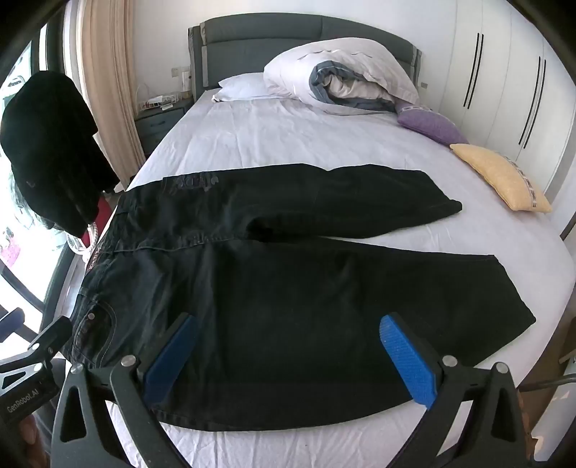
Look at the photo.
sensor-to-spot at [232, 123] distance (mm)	740
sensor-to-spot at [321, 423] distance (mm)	170
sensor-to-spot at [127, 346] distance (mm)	194
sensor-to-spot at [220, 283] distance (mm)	263
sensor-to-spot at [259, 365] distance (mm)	205
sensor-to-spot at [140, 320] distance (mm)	220
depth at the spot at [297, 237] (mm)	317
